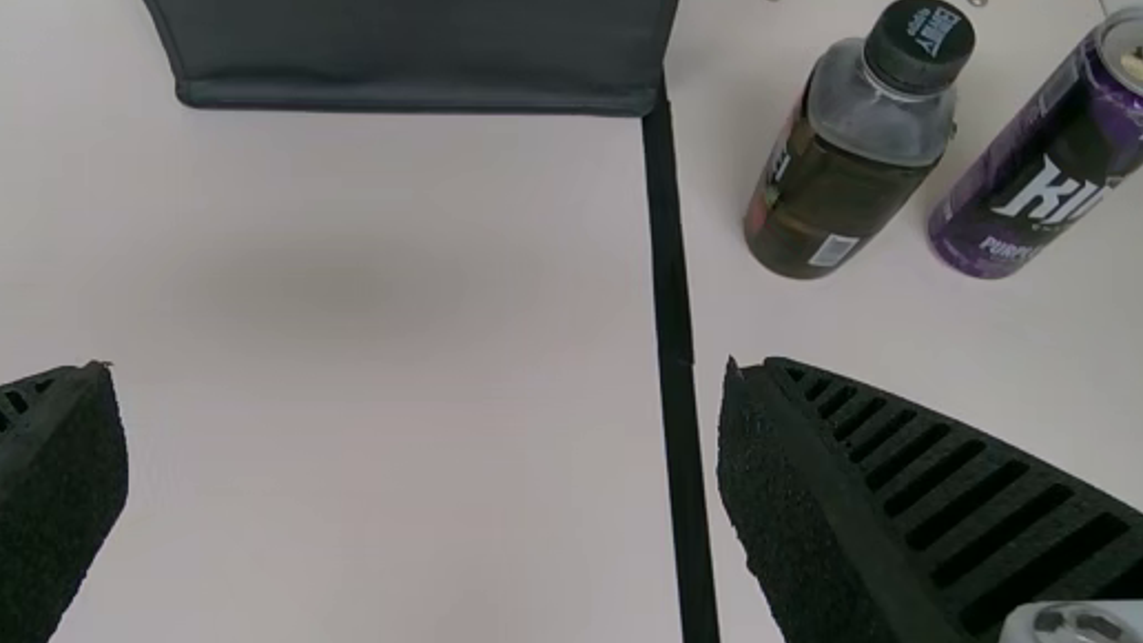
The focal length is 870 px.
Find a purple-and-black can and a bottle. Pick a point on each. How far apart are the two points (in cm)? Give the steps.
Purple-and-black can: at (1115, 103), depth ≈ 36.8 cm
Bottle: at (869, 129), depth ≈ 38.2 cm
Difference in the image plane ≈ 10.0 cm
Depth difference = 38.2 - 36.8 = 1.4 cm
Distance = √(difference in the image plane² + depth difference²) = √(10.0² + 1.4²) = 10.1 cm
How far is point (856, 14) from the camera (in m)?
0.583
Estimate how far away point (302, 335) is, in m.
0.477
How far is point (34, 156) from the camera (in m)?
0.526
